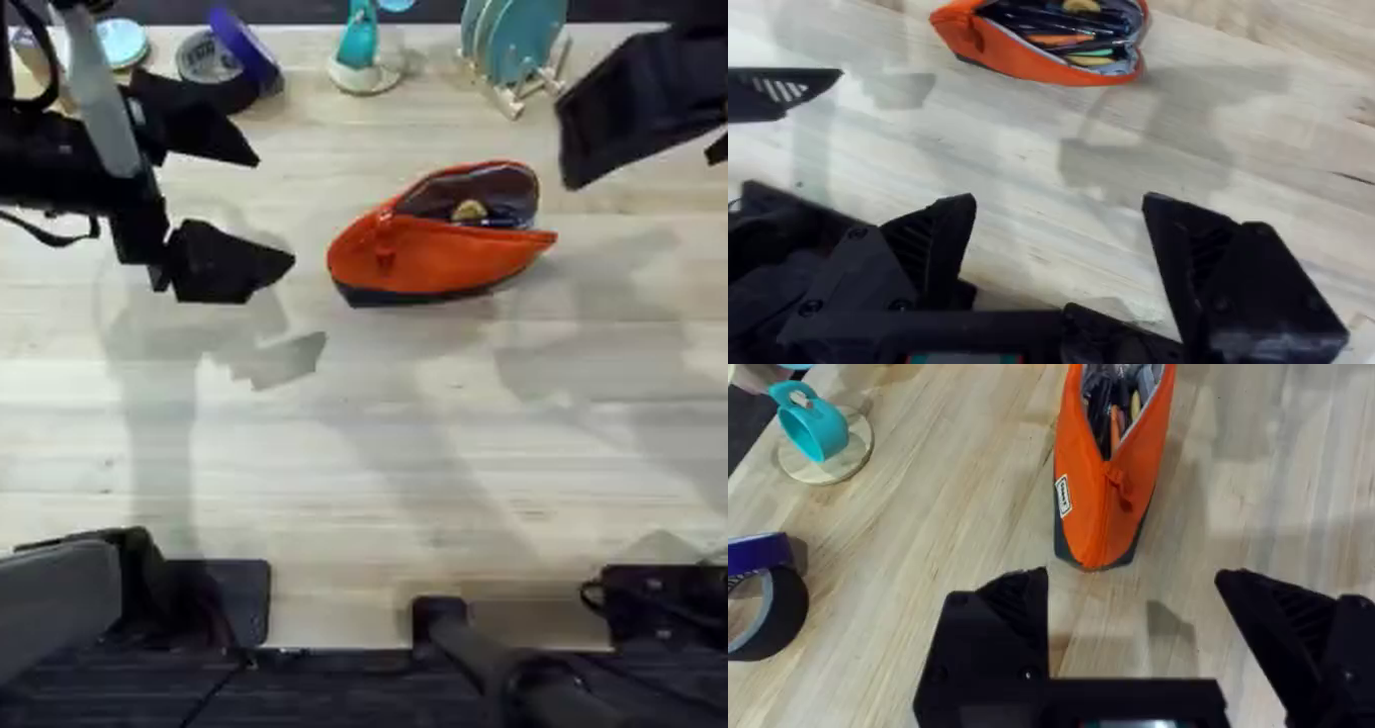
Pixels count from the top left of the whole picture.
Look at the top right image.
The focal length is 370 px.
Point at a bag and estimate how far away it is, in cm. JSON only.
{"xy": [1022, 50], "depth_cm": 35.5}
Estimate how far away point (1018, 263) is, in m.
0.509
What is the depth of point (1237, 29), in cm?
40.2
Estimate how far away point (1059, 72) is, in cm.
35.9
